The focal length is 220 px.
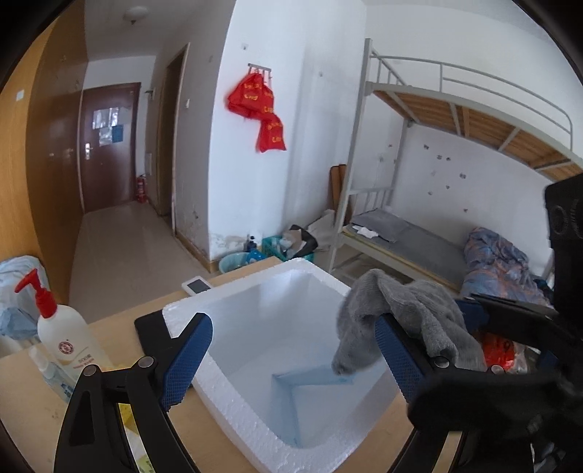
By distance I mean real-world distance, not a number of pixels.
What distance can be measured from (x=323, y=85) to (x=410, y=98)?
89.7 cm

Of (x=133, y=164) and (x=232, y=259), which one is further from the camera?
(x=133, y=164)

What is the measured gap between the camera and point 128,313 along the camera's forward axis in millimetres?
323

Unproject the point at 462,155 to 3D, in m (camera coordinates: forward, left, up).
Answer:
(1.427, -1.518, 0.875)

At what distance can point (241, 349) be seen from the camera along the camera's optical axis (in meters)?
0.23

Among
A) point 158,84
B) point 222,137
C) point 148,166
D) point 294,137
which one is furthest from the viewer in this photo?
point 148,166

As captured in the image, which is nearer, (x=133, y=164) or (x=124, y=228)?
(x=124, y=228)

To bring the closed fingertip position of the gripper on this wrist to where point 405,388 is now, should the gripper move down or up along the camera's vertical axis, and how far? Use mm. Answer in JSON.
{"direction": "down", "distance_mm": 19}

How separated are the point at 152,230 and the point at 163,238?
28.1 cm

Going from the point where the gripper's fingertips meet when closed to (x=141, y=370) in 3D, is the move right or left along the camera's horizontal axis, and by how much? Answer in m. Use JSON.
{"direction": "left", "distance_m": 0.054}

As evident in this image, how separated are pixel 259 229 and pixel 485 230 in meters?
1.97

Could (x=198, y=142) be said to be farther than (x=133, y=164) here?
No

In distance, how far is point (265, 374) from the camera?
0.24 m

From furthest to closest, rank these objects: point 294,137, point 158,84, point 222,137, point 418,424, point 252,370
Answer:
point 158,84 → point 294,137 → point 222,137 → point 252,370 → point 418,424

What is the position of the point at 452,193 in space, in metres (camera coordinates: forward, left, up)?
(1.617, -1.457, 0.542)

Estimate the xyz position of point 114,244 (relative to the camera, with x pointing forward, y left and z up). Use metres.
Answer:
(1.808, 1.894, 0.087)

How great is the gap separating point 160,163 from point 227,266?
1664mm

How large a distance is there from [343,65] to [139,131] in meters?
3.04

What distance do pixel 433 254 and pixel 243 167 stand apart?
150.0cm

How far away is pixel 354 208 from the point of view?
2.27 metres

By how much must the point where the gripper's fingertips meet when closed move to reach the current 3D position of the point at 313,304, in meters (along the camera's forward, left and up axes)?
(0.107, -0.023, -0.021)

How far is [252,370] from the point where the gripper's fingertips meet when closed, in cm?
15.7

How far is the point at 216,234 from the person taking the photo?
5.126 feet

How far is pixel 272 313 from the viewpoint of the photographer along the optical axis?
0.788 ft

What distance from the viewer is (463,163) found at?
144.8 centimetres

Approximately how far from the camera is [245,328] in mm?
220

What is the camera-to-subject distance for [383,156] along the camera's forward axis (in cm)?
198.6
